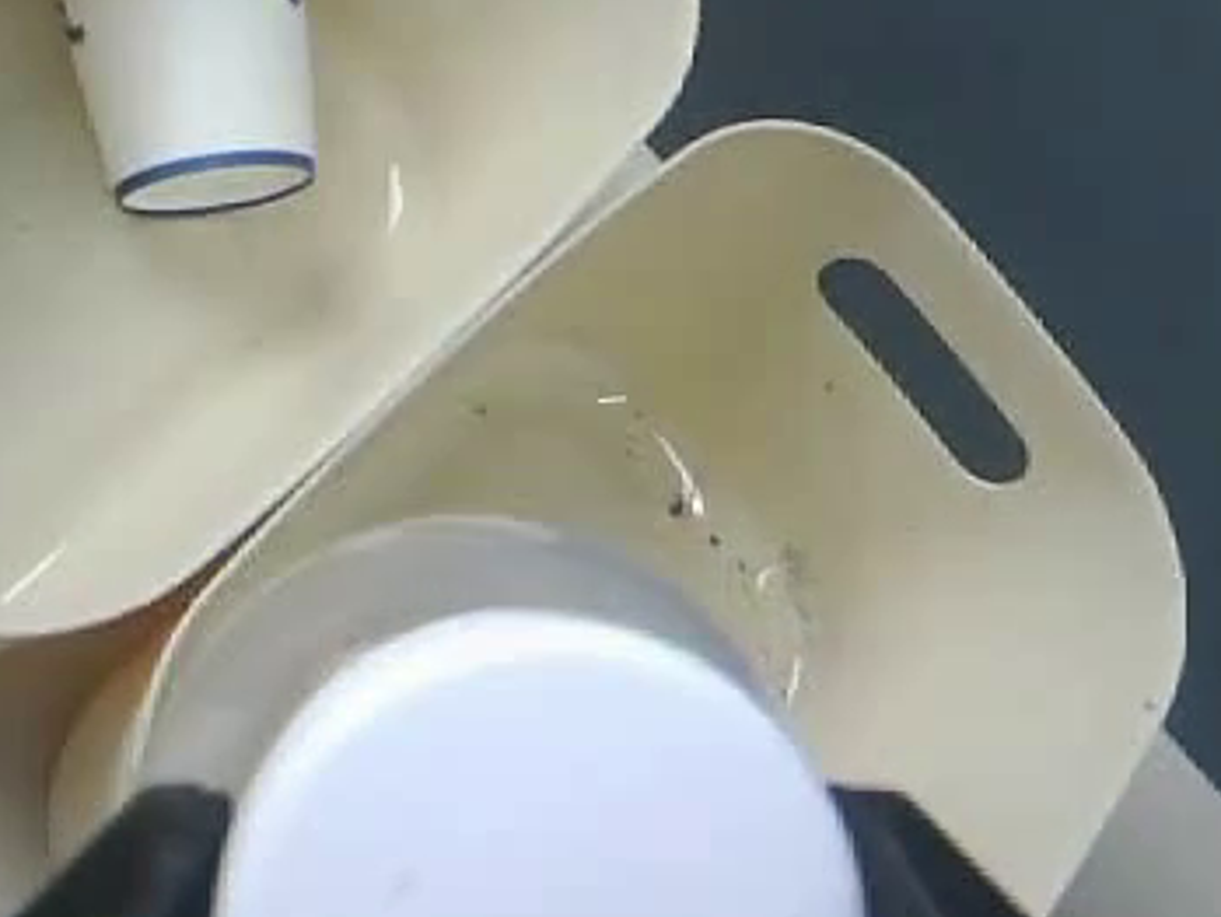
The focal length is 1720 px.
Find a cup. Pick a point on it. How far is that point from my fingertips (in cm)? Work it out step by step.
Where the fingertips would meet: pixel (529, 906), depth ~ 12.0 cm
Cup: pixel (176, 15), depth ~ 43.3 cm
Forward = object depth - fingertip depth = 43.3 - 12.0 = 31.3 cm
Right of the fingertips ~ -9.0 cm
Down from the fingertips ~ -14.0 cm
Straight-line distance = sqrt(forward**2 + right**2 + down**2) = sqrt(31.3**2 + (-9.0)**2 + (-14.0)**2) = 35.4 cm
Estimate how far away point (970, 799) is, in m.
0.420
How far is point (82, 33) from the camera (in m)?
0.444
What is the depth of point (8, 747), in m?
0.434
